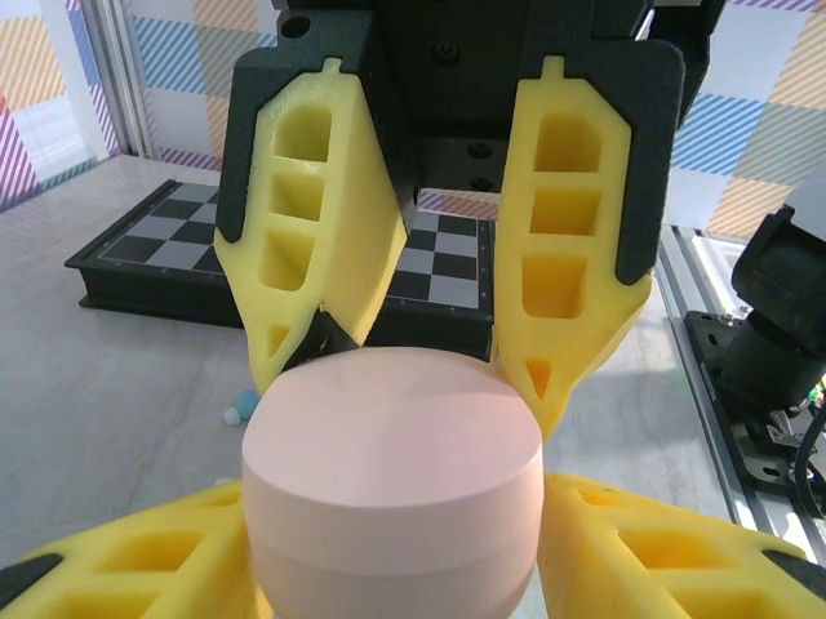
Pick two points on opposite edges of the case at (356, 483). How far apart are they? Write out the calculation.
Real size: about 4.1 cm
Edge pixels: (243, 483), (542, 483)
Size in pixels = 542 - 243 = 299 px
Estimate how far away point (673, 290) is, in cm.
53.6
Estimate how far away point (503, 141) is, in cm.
12.7
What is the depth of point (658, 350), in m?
0.45
